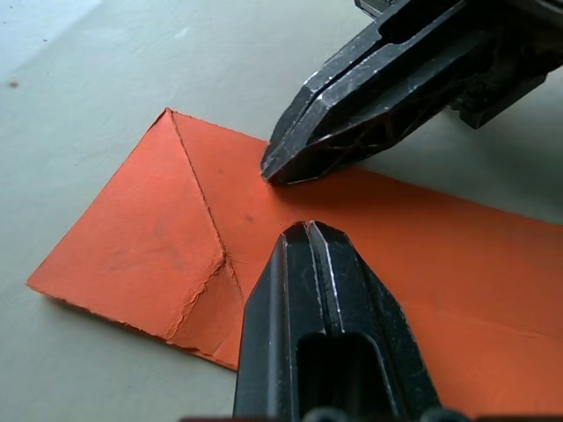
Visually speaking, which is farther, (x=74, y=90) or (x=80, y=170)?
(x=74, y=90)

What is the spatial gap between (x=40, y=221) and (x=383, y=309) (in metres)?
0.096

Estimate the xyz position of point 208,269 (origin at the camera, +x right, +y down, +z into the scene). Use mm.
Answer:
(-20, 16, 92)

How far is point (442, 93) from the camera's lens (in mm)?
99

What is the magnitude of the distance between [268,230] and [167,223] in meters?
0.029

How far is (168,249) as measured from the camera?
0.095 meters

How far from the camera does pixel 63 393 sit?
78 mm

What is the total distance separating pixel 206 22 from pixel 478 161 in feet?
0.431

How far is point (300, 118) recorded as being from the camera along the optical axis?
0.100 meters

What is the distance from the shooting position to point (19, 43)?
0.147 m

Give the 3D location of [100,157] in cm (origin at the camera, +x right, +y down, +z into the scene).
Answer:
(-5.9, -1.7, 11.3)

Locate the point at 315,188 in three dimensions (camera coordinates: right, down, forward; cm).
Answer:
(1.1, -0.7, 11.1)

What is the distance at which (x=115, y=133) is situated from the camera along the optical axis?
11.9cm

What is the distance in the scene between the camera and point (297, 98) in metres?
0.103

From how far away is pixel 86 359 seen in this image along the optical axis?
0.082 meters

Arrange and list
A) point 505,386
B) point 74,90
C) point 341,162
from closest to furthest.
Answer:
point 505,386 < point 341,162 < point 74,90

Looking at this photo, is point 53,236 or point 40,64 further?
point 40,64

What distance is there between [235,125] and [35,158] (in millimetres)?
67

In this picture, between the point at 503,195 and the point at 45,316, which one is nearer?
the point at 45,316

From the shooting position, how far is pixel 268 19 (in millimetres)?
162

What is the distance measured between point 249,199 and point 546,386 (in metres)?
0.092

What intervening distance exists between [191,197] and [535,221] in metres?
0.110

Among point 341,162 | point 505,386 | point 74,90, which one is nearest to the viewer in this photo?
point 505,386
